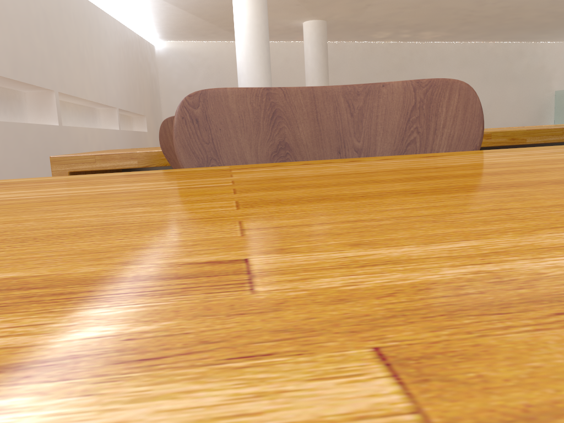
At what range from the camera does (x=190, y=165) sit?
584 millimetres

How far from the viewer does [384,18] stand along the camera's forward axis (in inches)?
344

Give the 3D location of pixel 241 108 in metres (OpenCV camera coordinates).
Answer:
(-0.05, -0.13, 0.60)

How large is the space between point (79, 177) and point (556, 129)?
159 centimetres

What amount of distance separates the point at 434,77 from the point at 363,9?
3.29m

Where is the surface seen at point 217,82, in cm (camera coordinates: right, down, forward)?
(-134, -270, 1023)

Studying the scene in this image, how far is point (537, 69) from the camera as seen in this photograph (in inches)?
433

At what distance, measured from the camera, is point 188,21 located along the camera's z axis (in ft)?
27.3

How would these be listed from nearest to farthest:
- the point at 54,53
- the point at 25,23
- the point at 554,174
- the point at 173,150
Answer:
1. the point at 554,174
2. the point at 173,150
3. the point at 25,23
4. the point at 54,53

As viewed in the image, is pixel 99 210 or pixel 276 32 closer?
pixel 99 210

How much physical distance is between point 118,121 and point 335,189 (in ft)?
20.0

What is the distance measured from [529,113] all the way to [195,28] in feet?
25.1

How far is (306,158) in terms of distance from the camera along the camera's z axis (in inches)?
24.2

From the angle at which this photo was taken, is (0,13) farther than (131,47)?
No

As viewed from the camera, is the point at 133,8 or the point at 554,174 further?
the point at 133,8

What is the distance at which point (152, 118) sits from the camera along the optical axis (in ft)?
28.7

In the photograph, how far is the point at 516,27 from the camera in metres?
9.61

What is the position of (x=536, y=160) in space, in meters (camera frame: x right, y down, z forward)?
(0.17, -0.03, 0.32)

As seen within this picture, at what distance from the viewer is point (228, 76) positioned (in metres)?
10.2

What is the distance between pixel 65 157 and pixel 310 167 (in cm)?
123

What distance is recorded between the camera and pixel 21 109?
11.8 ft

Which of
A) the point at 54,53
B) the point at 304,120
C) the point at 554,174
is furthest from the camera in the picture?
the point at 54,53

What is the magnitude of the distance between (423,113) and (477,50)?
37.6 feet
